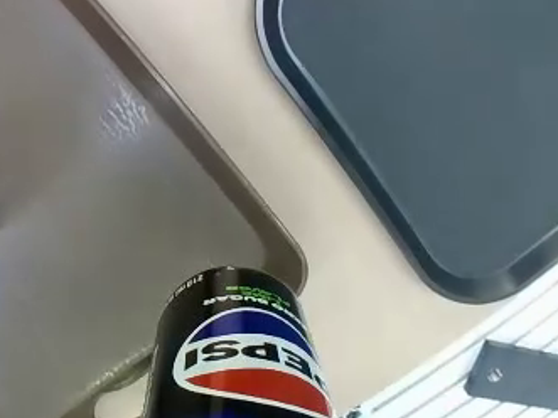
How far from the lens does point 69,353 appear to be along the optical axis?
1.254 feet

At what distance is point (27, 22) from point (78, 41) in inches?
1.27

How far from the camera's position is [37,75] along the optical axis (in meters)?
0.329

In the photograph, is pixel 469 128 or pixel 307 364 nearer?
pixel 307 364

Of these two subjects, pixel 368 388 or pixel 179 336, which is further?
pixel 368 388

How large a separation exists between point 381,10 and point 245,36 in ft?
0.265

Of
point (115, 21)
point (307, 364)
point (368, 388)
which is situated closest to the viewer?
point (307, 364)

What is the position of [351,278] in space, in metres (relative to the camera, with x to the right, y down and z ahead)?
(0.048, 0.044, 0.393)

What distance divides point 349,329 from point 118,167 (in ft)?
0.607

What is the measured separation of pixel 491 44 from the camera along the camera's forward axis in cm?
35.7

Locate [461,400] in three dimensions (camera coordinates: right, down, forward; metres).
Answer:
(0.198, 0.196, 0.606)

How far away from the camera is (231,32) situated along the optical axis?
340 millimetres

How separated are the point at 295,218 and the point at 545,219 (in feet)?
0.577

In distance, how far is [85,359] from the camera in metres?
0.385

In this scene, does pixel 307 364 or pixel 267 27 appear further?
pixel 267 27

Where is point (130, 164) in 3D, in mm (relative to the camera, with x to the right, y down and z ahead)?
(-86, -28, 351)

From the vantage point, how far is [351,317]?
0.401 metres

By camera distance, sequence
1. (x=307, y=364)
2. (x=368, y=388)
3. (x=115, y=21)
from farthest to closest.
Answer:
(x=368, y=388), (x=115, y=21), (x=307, y=364)

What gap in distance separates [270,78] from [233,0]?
50 millimetres

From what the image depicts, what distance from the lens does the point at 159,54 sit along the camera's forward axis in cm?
33.9

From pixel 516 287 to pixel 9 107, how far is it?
13.70 inches

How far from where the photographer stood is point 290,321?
164 millimetres

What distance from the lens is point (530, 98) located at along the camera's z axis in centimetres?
37.0
